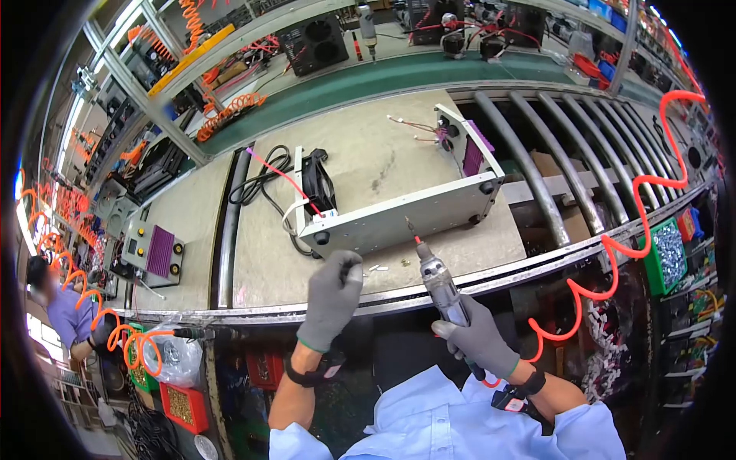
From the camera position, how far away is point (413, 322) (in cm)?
53.5

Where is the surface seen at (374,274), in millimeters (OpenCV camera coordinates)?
(0, 80, 469)

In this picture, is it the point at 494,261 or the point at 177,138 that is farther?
the point at 177,138

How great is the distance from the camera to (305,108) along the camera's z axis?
79.0 centimetres

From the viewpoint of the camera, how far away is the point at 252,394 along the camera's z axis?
0.685 metres

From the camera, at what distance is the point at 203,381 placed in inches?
16.17

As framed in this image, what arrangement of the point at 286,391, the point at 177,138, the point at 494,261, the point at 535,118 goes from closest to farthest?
the point at 286,391
the point at 494,261
the point at 535,118
the point at 177,138

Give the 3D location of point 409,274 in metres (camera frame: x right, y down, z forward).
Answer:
(0.068, 0.078, 0.457)

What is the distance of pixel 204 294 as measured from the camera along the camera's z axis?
0.534 m

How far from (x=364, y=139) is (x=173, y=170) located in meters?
0.989

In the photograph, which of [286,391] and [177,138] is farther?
[177,138]

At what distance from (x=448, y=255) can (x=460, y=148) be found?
0.233 m

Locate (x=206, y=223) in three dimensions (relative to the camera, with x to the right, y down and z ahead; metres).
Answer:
(-0.552, -0.038, 0.633)

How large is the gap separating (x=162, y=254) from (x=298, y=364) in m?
0.595

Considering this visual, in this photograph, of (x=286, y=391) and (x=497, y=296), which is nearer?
(x=286, y=391)

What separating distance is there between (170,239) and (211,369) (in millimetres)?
421

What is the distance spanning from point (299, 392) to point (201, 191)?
793mm

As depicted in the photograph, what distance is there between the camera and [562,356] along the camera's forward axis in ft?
2.533

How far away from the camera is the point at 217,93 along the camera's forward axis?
1.162 metres

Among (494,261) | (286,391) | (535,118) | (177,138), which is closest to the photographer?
(286,391)

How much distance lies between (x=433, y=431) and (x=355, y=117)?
80.6cm

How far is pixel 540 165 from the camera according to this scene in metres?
0.932

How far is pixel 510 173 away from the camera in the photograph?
109.8cm
